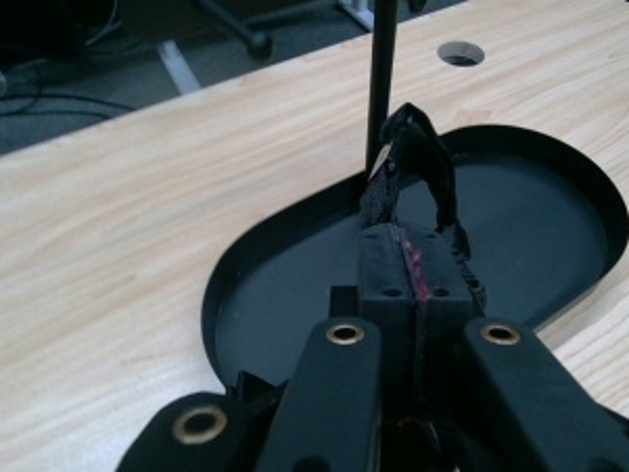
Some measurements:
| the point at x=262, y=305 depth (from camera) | 29.5 cm |
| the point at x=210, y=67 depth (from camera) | 158.3 cm |
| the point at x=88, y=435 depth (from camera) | 25.5 cm |
